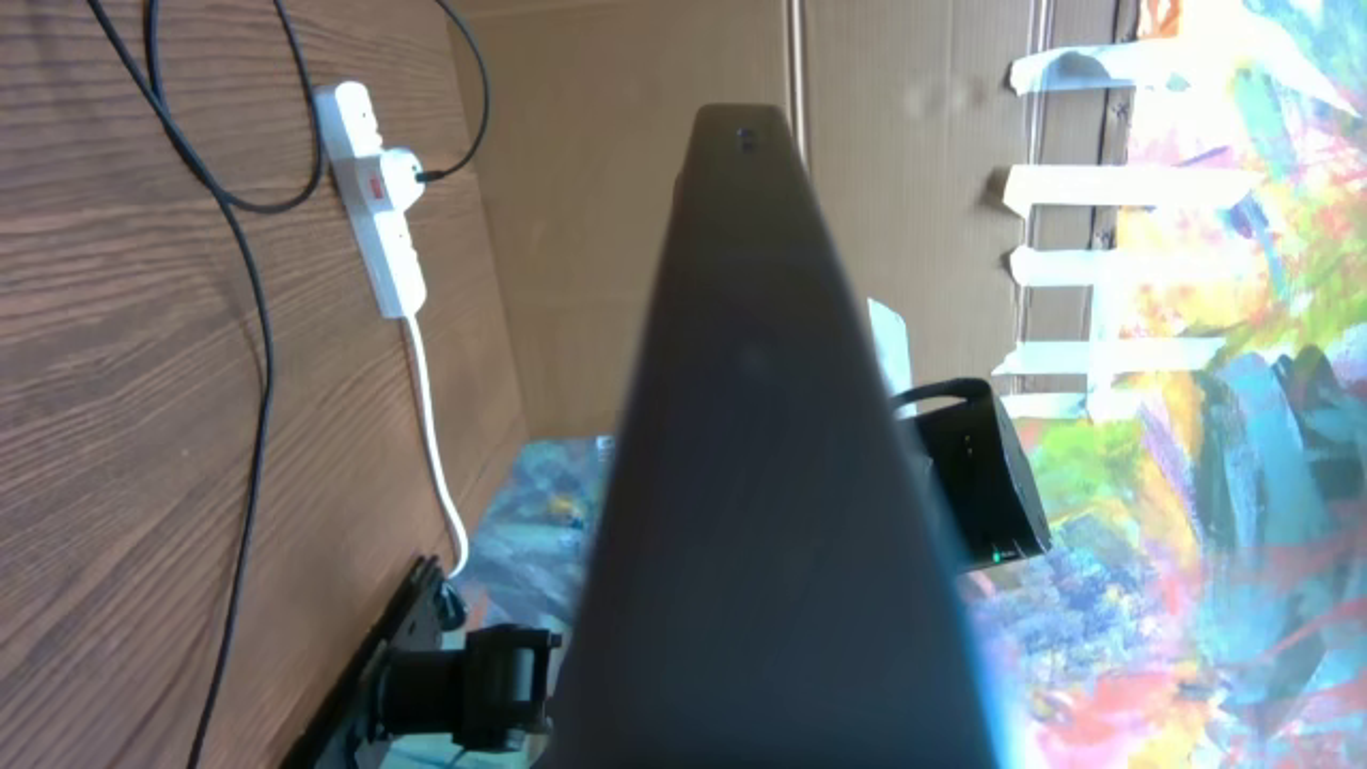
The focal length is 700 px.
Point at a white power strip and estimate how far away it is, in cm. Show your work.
Location: (372, 169)
Opposite edges: (347, 82), (422, 305)
Size in the image = √((422 - 347)² + (305 - 82)²) = 235 px
Real size ≈ 20.4 cm
Depth = focal length × real size / size in the image = 700 × 20.4 / 235 = 60.8 cm
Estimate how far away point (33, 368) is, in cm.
32.3
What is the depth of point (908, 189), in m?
0.930
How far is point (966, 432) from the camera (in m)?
0.232
